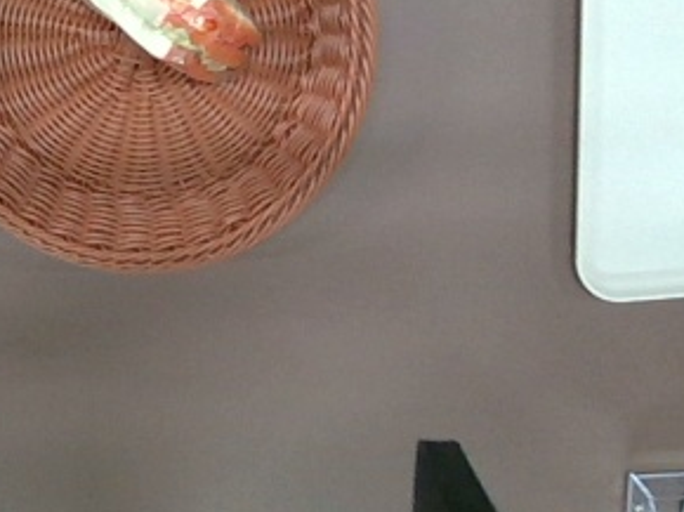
shallower of the surface at 616,303 and the surface at 161,81 = the surface at 161,81
3D dist the surface at 20,470 to the surface at 616,303 = 458 mm
distance from camera to the surface at 196,407 = 683 mm
the surface at 628,364 depth (from camera) = 716 mm
